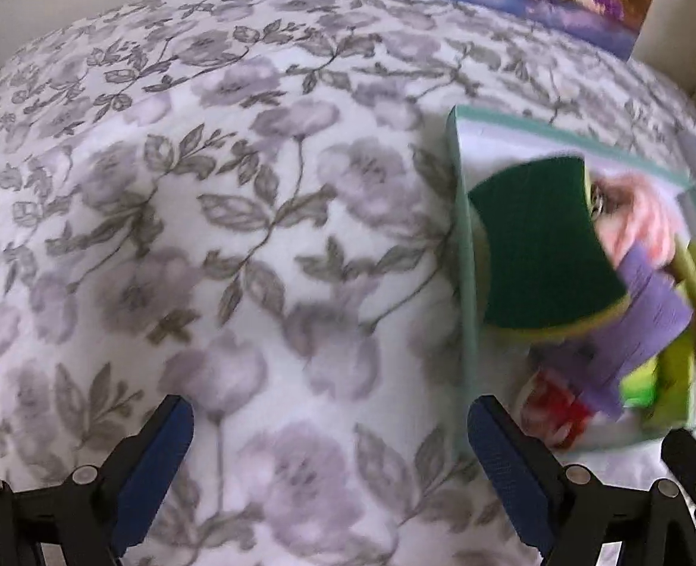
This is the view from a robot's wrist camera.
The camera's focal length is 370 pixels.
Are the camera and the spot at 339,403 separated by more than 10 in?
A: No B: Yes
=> A: No
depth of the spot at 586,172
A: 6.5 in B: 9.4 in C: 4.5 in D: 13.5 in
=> A: 6.5 in
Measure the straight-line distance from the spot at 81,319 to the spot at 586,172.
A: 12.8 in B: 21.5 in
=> A: 12.8 in
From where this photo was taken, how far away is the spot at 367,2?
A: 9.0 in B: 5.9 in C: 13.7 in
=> C: 13.7 in
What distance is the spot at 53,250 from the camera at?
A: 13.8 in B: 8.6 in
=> B: 8.6 in
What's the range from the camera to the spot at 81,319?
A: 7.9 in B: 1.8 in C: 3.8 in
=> A: 7.9 in
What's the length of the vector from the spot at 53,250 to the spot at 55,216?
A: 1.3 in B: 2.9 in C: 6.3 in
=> A: 1.3 in
